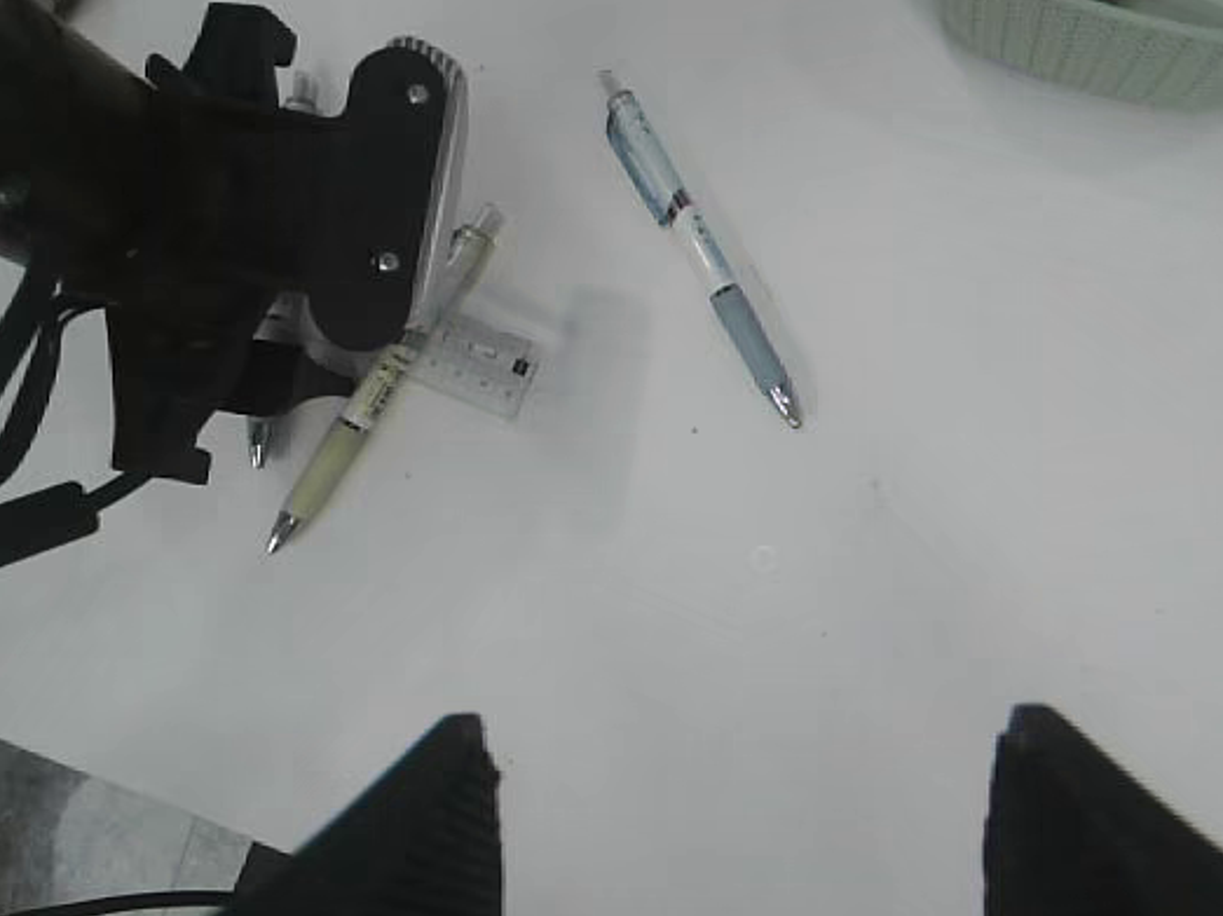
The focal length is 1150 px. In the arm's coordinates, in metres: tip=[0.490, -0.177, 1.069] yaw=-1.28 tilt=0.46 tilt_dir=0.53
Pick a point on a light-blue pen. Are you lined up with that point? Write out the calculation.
Light-blue pen: pixel (640, 153)
Where the gripper would land: (816, 590)
Error right in the image ≈ -0.063 m
Error up in the image ≈ 0.160 m
Image right, in the arm's axes = (cos(yaw), sin(yaw)) = (cos(-1.28), sin(-1.28)) = (0.287, -0.958)
Image up, in the arm's axes = (-sin(yaw), cos(yaw)) = (0.958, 0.287)
Move = error right × image right + error up × image up = -0.063 × (0.287, -0.958) + 0.160 × (0.958, 0.287) = (0.135, 0.106) m
Target = tip + move = (0.490, -0.177) + (0.135, 0.106) = (0.625, -0.071) m
Length of the move = √(0.135² + 0.106²) = 0.172 m
Lined up (within 0.02 m)? 0.172 ≥ 0.02, so no
